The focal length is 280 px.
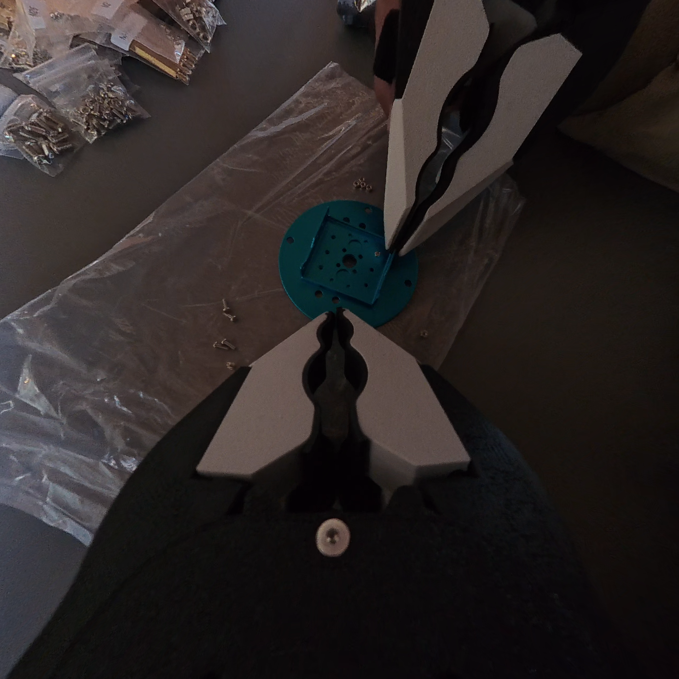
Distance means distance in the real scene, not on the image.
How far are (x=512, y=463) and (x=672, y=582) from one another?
0.566ft

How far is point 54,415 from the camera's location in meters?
0.126

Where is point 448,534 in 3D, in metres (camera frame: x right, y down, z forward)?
(0.019, 0.034, 0.050)

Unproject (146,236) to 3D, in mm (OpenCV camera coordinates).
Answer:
(-105, -56, 155)

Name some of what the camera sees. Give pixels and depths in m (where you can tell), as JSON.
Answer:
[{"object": "small silver screw", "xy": [376, 253], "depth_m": 0.165}, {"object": "clear plastic bag", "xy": [147, 294]}, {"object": "blue round disc", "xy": [398, 294], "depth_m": 0.161}, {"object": "blue square bracket", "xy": [345, 264], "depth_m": 0.165}]

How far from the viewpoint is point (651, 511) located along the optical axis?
14.9 centimetres

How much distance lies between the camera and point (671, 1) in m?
0.142

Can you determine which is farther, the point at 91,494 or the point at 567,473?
the point at 567,473

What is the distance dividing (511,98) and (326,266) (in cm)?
10.8

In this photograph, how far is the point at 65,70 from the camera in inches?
6.49

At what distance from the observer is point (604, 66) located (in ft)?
0.375

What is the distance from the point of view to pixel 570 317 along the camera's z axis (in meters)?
0.175

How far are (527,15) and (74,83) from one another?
23.7cm

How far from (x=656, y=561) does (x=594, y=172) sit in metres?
0.247

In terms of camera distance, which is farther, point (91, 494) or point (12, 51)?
point (12, 51)

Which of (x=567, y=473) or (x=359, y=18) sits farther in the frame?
(x=359, y=18)

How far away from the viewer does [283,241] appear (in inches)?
6.37

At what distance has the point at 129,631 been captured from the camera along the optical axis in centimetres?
4.0
